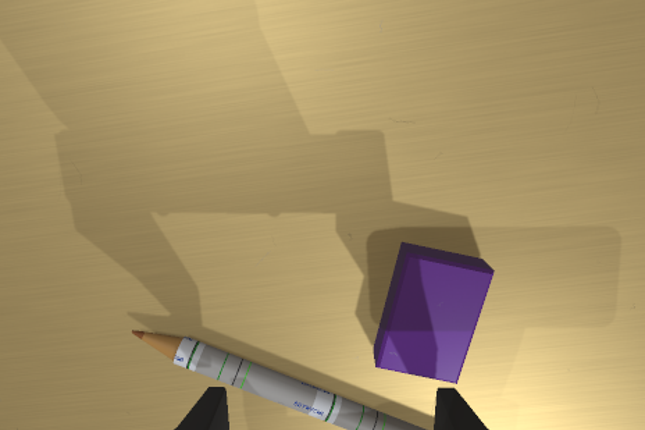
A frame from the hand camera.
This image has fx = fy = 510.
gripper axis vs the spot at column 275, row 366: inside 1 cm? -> No
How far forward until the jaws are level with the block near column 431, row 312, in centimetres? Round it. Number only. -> 1
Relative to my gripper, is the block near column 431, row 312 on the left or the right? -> right
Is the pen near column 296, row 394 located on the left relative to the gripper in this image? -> Yes
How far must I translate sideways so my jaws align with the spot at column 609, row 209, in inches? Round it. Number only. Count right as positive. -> 4
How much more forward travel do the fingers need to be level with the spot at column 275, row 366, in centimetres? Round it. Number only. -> 3
